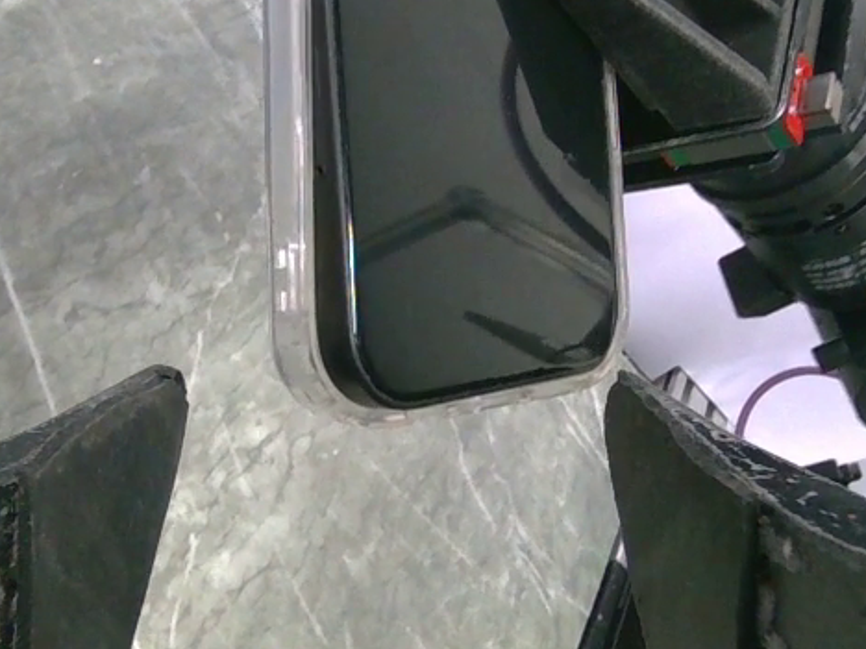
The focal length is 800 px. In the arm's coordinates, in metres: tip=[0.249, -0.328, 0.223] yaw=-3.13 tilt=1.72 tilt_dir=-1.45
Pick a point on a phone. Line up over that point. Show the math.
Phone: at (446, 180)
Going straight down, the gripper lands at: (392, 381)
Error right in the picture ≈ -0.019 m, ignoring height (the point only appears right of the landing spot because of the viewpoint)
Error up in the picture ≈ 0.003 m
Picture right, in the arm's axes = (cos(yaw), sin(yaw)) = (cos(-3.13), sin(-3.13)) = (-1.000, -0.012)
Picture up, in the arm's axes = (-sin(yaw), cos(yaw)) = (0.012, -1.000)
Move = error right * picture right + error up * picture up = -0.019 * (-1.000, -0.012) + 0.003 * (0.012, -1.000) = (0.019, -0.003) m
Target = tip + move = (0.249, -0.328) + (0.019, -0.003) = (0.268, -0.331) m
Distance to move = sqrt(0.019^2 + (-0.003)^2) = 0.019 m
Lined up already (within 0.02 m)? 0.019 < 0.02, so yes
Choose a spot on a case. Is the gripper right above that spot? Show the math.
Case: at (293, 145)
Going straight down, the gripper lands at: (392, 381)
Error right in the picture ≈ -0.043 m
Error up in the picture ≈ -0.007 m, ignoring height (the point only appears above the landing spot because of the viewpoint)
Picture right, in the arm's axes = (cos(yaw), sin(yaw)) = (cos(-3.13), sin(-3.13)) = (-1.000, -0.012)
Picture up, in the arm's axes = (-sin(yaw), cos(yaw)) = (0.012, -1.000)
Move = error right * picture right + error up * picture up = -0.043 * (-1.000, -0.012) + (-0.007) * (0.012, -1.000) = (0.043, 0.008) m
Target = tip + move = (0.249, -0.328) + (0.043, 0.008) = (0.292, -0.320) m
Distance to move = sqrt(0.043^2 + 0.008^2) = 0.044 m
Lined up (within 0.02 m)? 0.044 >= 0.02, so no
